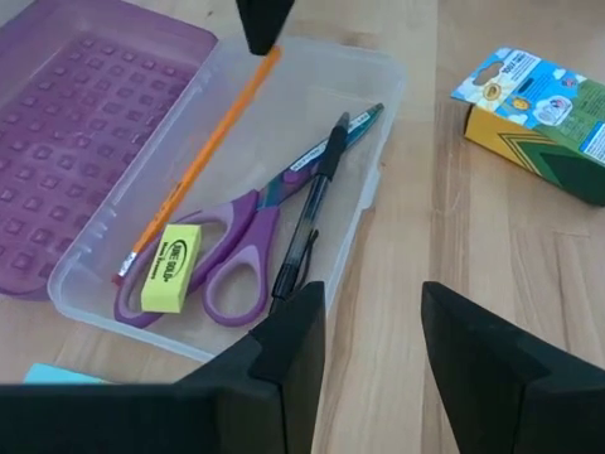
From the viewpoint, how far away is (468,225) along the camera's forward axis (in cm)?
23.6

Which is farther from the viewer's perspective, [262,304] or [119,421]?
[262,304]

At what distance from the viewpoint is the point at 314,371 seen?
0.08m

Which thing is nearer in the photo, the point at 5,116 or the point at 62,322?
the point at 62,322

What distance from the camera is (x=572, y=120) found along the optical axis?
0.23 meters

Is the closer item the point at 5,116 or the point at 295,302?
the point at 295,302

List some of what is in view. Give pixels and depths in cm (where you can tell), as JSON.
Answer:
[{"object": "clear plastic case", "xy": [348, 76]}, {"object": "purple-handled scissors", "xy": [228, 246], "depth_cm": 22.9}, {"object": "yellow eraser", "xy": [169, 266], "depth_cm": 21.4}, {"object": "black pen", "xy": [306, 227], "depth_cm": 23.4}, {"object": "orange pencil", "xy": [203, 145], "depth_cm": 27.9}]

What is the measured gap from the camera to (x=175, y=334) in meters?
0.22

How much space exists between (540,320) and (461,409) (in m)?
0.16

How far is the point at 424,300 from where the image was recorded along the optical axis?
10.1cm

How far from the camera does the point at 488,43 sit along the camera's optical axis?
31.9 centimetres

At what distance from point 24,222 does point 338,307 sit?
199 mm

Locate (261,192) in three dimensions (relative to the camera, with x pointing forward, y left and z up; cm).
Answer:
(24.8, 2.4, 2.1)

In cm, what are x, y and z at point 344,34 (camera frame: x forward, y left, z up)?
(33.9, -3.6, 16.0)

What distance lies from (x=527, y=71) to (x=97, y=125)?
29.8 cm

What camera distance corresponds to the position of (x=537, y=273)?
8.50 inches

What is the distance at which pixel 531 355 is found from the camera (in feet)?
0.20

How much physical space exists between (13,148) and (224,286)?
189 millimetres
